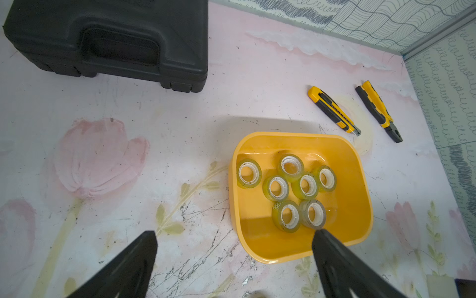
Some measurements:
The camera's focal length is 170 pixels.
sideways and vertical correction to aim the gripper at the yellow utility knife @ <323, 100>? No need to be exact. Answer: Right: 199 millimeters and up: 1 millimeter
How much do the fingers need to go left or right to get in line with the black case @ <144, 39>? No need to be exact. Answer: Left: 130 millimeters
Relative to the claw's center line in the wrist camera, how far up or down is the black case @ <144, 39>? No need to be exact. Answer: Up: 106 millimeters
how far forward must the claw go to be level with the black case @ <144, 39>
No need to be exact. Answer: ~216 millimeters
